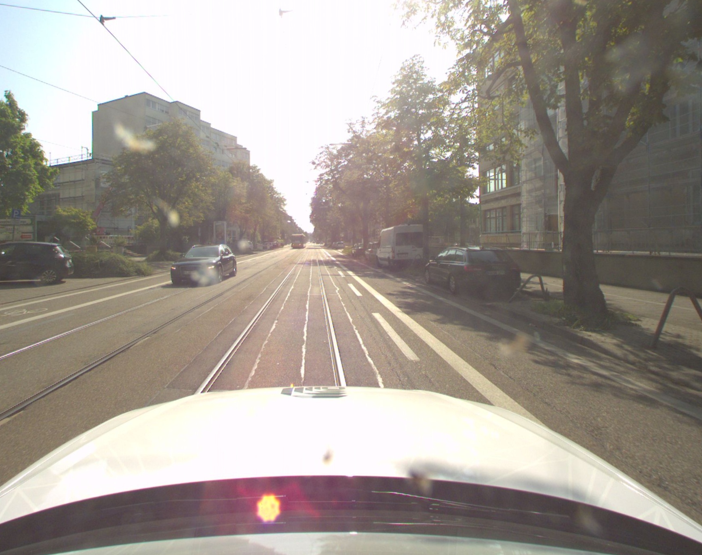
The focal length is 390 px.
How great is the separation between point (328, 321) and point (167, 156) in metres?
29.4

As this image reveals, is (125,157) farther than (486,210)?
No

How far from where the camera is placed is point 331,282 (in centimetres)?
1456

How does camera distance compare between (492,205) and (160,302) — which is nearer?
(160,302)

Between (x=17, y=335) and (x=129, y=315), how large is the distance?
2064 millimetres

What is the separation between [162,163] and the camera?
26.3 m

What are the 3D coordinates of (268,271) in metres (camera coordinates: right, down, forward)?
(-4.39, -0.33, 19.99)

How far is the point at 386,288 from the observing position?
43.5 ft

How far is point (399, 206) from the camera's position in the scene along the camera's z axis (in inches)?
1179

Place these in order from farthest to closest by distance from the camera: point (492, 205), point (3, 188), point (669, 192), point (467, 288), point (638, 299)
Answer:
point (492, 205)
point (3, 188)
point (669, 192)
point (467, 288)
point (638, 299)

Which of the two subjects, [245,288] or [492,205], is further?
[492,205]

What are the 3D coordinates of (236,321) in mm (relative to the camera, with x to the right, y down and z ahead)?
(-2228, 822, 7396)

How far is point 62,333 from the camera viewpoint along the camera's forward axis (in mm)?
6239

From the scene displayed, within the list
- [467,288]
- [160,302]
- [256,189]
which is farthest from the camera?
[256,189]

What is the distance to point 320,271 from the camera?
20.3 metres

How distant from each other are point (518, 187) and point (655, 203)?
1385 centimetres

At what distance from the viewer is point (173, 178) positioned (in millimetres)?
26245

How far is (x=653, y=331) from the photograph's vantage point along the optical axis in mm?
7009

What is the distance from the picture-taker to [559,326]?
743cm

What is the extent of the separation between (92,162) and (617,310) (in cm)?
5227

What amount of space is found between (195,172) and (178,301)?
23.0m

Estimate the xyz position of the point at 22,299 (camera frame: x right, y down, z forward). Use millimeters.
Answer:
(-9200, 634, 10070)

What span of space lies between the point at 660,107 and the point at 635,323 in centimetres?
356
